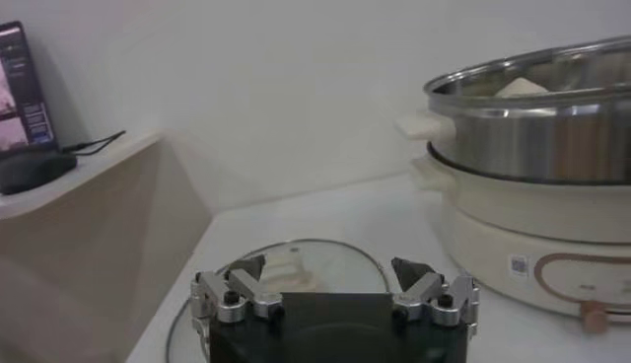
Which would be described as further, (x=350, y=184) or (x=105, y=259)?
(x=105, y=259)

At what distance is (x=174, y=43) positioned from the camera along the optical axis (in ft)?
2.035

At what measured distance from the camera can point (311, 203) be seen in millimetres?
668

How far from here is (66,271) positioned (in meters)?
0.818

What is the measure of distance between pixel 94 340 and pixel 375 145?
94.6 cm

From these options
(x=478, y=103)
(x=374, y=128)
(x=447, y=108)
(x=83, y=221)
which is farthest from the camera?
(x=83, y=221)

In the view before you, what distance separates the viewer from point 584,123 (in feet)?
0.757

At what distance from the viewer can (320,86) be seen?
2.103ft

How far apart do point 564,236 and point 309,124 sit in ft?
1.591

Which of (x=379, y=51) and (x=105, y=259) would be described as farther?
(x=105, y=259)

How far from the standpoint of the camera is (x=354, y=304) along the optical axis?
0.156 metres

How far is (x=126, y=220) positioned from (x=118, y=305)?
267mm

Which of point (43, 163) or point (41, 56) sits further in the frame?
point (41, 56)

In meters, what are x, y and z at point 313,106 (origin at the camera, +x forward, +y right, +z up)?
(0.655, -0.008, 0.155)

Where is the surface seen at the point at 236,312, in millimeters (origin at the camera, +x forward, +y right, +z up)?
(142, -35, -57)

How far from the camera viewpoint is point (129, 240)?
782mm

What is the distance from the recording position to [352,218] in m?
0.578

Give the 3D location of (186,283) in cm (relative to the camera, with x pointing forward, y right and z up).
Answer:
(50.6, -20.4, -15.8)

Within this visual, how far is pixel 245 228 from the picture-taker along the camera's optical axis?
2.094 ft

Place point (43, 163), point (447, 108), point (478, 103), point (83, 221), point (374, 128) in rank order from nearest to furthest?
point (478, 103) < point (447, 108) < point (43, 163) < point (374, 128) < point (83, 221)

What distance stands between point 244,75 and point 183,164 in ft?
0.776

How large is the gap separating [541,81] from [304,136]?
1.358ft

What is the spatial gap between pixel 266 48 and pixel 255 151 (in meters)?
0.206
